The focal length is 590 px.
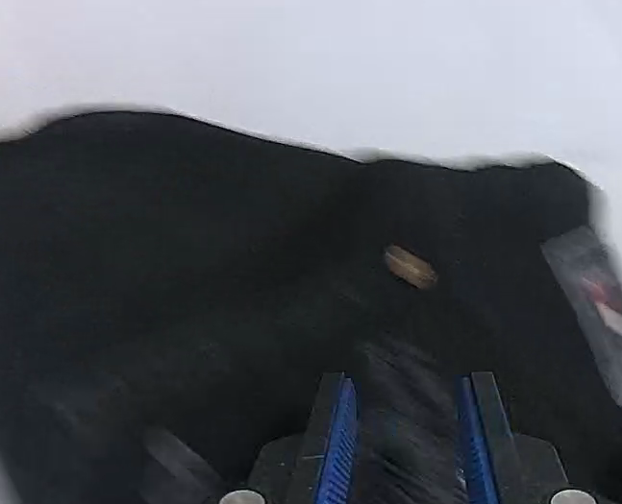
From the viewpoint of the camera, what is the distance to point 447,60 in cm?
36.2

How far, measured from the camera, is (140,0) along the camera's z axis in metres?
0.269

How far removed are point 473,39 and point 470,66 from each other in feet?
0.129

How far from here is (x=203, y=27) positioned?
0.276m

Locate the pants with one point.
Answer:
(184,247)

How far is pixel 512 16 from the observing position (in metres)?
0.461

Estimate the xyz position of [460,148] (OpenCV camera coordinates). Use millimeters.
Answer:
(80, -57, 314)

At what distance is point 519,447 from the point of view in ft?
0.302

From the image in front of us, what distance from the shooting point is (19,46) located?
8.73 inches

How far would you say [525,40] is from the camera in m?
0.445

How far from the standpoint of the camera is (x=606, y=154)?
40.4 centimetres

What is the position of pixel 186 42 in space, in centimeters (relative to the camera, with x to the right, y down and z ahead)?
(-6.1, -9.8, 26.5)
